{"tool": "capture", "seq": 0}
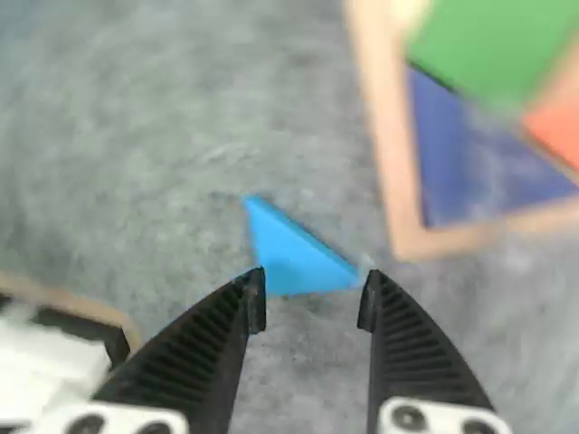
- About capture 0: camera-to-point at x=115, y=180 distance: 127 mm.
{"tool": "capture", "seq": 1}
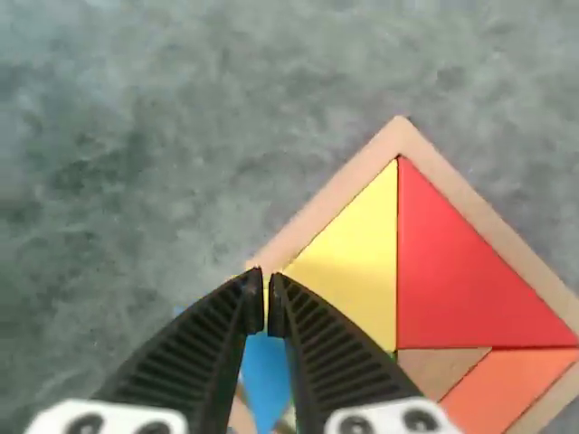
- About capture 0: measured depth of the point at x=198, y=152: 124 mm.
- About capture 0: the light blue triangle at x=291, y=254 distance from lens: 131 mm.
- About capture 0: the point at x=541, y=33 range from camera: 106 mm.
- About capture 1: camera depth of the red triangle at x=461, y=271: 148 mm.
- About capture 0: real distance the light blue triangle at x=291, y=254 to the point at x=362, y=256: 27 mm.
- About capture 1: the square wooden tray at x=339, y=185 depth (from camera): 146 mm.
